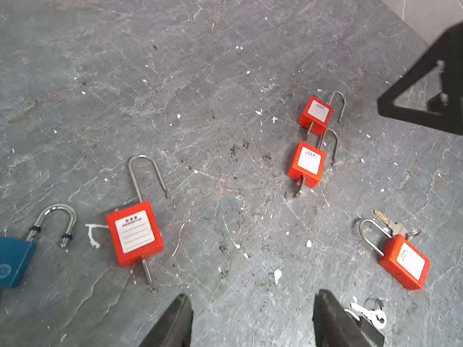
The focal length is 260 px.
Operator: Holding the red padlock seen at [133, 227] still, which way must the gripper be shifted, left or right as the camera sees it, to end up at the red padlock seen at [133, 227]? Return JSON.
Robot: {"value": "left"}
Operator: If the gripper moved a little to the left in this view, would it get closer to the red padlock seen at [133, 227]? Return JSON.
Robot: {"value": "yes"}
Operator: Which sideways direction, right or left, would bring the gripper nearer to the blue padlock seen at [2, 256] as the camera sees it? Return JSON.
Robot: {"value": "left"}
